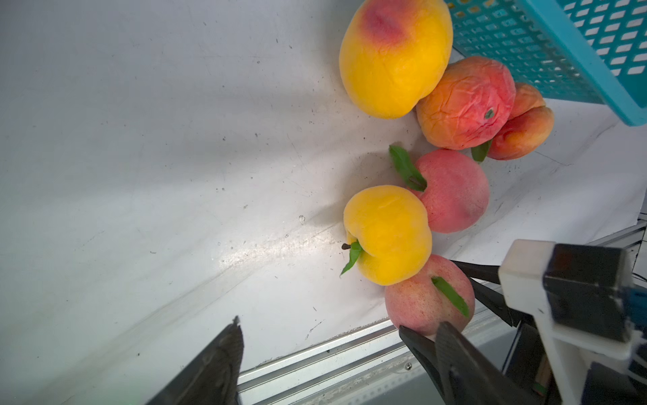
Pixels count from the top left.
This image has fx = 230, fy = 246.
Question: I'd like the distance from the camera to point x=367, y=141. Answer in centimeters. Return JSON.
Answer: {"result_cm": 21.7}

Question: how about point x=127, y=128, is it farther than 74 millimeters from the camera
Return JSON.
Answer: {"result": true}

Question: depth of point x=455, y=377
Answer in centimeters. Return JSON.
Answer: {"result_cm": 7.7}

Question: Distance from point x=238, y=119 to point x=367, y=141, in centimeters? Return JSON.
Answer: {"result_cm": 11.5}

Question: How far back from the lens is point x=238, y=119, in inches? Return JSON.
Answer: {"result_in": 6.9}

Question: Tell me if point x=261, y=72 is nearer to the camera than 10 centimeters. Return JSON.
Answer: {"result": false}

